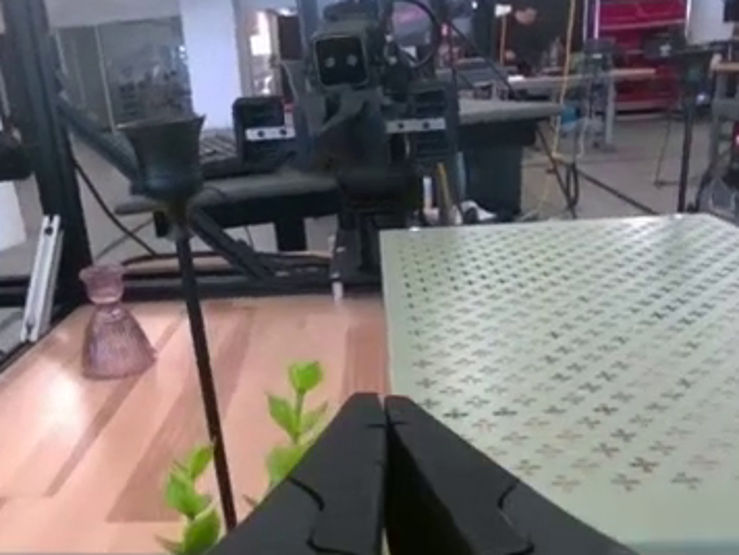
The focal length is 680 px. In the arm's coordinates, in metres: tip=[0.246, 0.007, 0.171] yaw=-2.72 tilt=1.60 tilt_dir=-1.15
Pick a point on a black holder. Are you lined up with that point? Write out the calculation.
Black holder: pixel (162, 138)
Spot straight below the gripper: below the image
Gap right in the image ≈ -0.064 m
Gap up in the image ≈ 0.149 m
Image right, in the arm's axes = (cos(yaw), sin(yaw)) = (cos(-2.72), sin(-2.72)) = (-0.912, -0.409)
Image up, in the arm's axes = (-sin(yaw), cos(yaw)) = (0.409, -0.912)
Move = gap right × image right + gap up × image up = -0.064 × (-0.912, -0.409) + 0.149 × (0.409, -0.912) = (0.119, -0.110) m
Goal = tip + move = (0.246, 0.007) + (0.119, -0.110) = (0.365, -0.103) m
Length of the move = √(0.119² + (-0.110)²) = 0.162 m
Lined up (within 0.02 m)? 0.162 ≥ 0.02, so no
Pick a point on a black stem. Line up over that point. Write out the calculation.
Black stem: pixel (177, 217)
Spot straight below the gripper: below the image
Gap right in the image ≈ -0.064 m
Gap up in the image ≈ 0.155 m
Image right, in the arm's axes = (cos(yaw), sin(yaw)) = (cos(-2.72), sin(-2.72)) = (-0.912, -0.409)
Image up, in the arm's axes = (-sin(yaw), cos(yaw)) = (0.409, -0.912)
Move = gap right × image right + gap up × image up = -0.064 × (-0.912, -0.409) + 0.155 × (0.409, -0.912) = (0.122, -0.115) m
Goal = tip + move = (0.246, 0.007) + (0.122, -0.115) = (0.368, -0.108) m
Length of the move = √(0.122² + (-0.115)²) = 0.168 m
Lined up before the move (within 0.02 m)? 0.168 ≥ 0.02, so no
